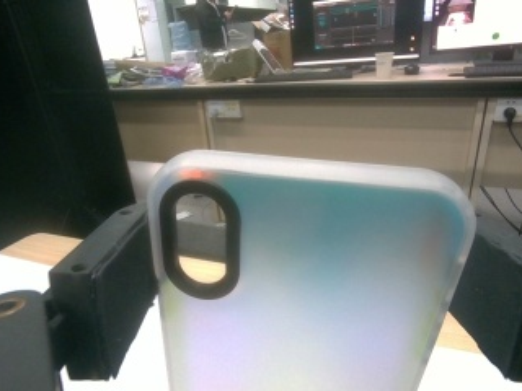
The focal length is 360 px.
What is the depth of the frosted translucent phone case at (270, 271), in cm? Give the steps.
True span ≈ 6.9 cm
Endpoints: (155, 271), (460, 271)
Span in pixels = 460 - 155 = 305 px
Depth = focal length * true span / span in pixels = 360 * 6.9 / 305 = 8.1 cm
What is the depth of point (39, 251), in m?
0.585
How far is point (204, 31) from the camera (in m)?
2.010
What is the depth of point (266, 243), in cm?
7.8
